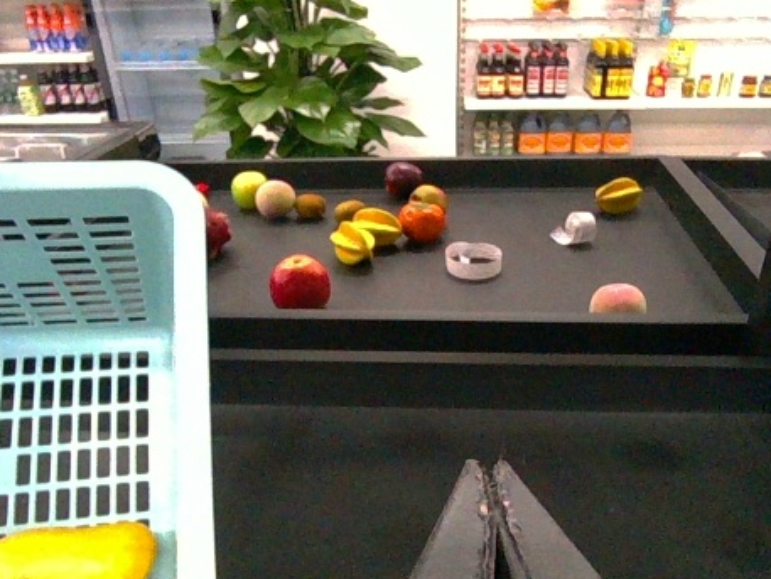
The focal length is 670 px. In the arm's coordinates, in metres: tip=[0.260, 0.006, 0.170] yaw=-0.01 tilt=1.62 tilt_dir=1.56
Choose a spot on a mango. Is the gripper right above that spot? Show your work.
Mango: at (53, 574)
Spot straight below the gripper: below the image
Error right in the image ~ -0.245 m
Error up in the image ~ 0.220 m
Image right, in the arm's axes = (cos(yaw), sin(yaw)) = (cos(-0.01), sin(-0.01)) = (1.000, -0.010)
Image up, in the arm's axes = (-sin(yaw), cos(yaw)) = (0.010, 1.000)
Move = error right * image right + error up * image up = -0.245 * (1.000, -0.010) + 0.220 * (0.010, 1.000) = (-0.243, 0.222) m
Target = tip + move = (0.260, 0.006) + (-0.243, 0.222) = (0.017, 0.228) m
Length of the move = sqrt((-0.243)**2 + 0.222**2) = 0.329 m
Lined up (within 0.02 m)? 0.329 >= 0.02, so no
